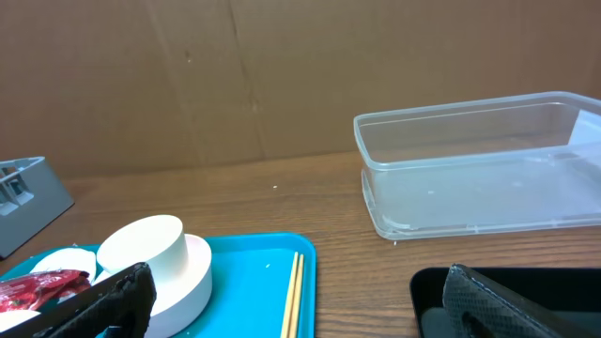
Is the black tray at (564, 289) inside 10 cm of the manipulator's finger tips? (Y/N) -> N
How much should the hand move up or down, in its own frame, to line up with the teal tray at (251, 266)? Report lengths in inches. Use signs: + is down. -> 7.3
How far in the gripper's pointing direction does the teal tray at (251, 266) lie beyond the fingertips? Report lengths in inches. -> 8.2
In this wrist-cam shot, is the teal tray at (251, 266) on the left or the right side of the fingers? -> left
